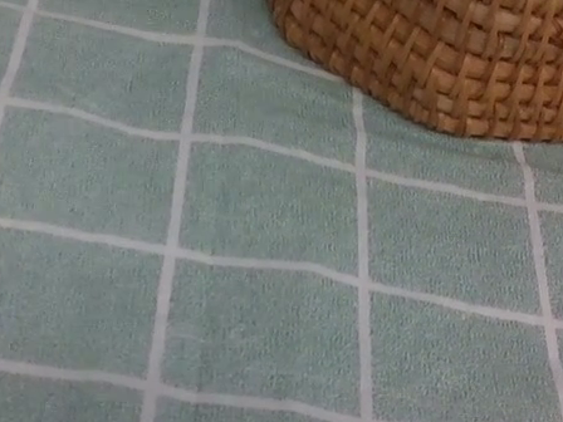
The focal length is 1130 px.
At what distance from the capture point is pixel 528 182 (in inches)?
12.44

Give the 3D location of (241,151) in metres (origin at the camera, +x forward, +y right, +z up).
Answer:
(0.297, -0.010, 0.016)

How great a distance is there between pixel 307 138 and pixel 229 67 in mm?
33

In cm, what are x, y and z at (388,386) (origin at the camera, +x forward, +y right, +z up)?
(25.5, 2.4, -3.9)

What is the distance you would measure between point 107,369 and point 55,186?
5.4 centimetres

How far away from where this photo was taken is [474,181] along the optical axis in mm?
310

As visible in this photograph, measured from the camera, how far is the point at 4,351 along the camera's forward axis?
23.6 centimetres

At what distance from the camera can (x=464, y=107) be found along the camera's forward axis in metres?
0.313

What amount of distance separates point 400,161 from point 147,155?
0.070 meters

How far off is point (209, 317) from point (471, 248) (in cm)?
7.6

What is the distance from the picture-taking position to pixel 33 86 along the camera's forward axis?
0.294 metres

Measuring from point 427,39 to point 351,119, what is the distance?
0.031m

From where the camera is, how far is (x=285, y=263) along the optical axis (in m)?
0.273

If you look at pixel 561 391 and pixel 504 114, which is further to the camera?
pixel 504 114

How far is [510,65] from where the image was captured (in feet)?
0.998

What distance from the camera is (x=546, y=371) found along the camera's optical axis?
0.270 m

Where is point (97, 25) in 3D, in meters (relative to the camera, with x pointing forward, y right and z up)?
(0.317, -0.052, 0.052)

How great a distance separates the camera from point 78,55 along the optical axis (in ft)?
1.008
